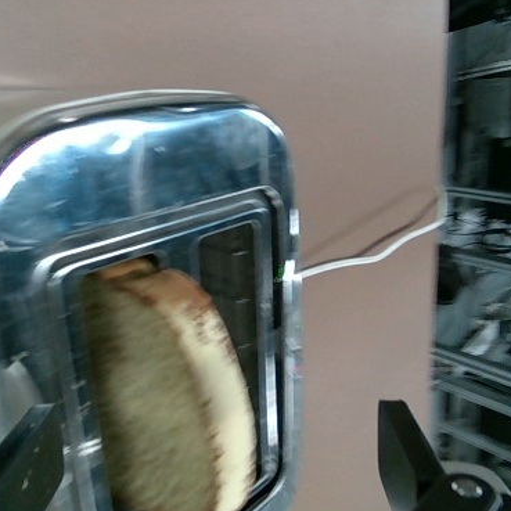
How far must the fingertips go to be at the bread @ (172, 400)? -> 1.2 inches.
